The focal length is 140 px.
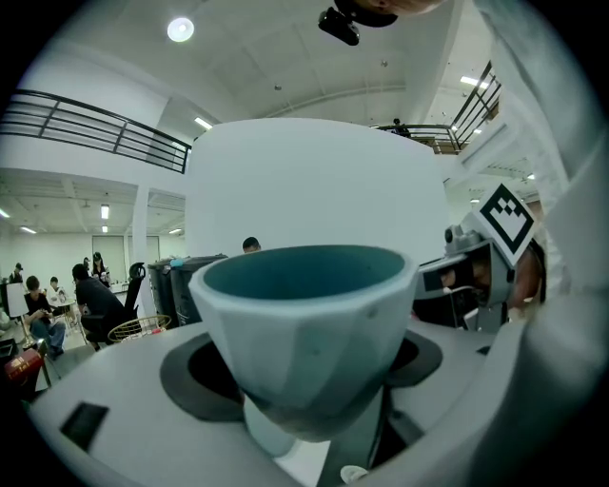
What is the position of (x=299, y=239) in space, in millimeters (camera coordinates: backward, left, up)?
(-1534, 59, 54)

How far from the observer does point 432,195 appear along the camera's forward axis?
1.083 m

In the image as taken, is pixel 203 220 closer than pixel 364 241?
No

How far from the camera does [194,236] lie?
7.256 ft

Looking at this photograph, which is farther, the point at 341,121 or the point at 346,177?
the point at 341,121

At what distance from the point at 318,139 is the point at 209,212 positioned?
1938mm

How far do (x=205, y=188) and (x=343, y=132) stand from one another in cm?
234.0

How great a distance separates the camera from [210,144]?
7.060ft

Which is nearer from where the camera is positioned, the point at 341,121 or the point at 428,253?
the point at 428,253

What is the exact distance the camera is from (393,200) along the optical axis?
1.219m

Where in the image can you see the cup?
(305, 341)

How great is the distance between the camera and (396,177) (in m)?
1.200

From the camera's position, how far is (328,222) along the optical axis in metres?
1.427

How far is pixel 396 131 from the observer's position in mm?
2510

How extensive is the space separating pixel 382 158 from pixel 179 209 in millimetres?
4636

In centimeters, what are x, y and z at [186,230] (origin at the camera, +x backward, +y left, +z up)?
(-232.4, 228.7, 26.4)

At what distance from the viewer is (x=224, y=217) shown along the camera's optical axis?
75.89 inches

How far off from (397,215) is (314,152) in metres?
1.119
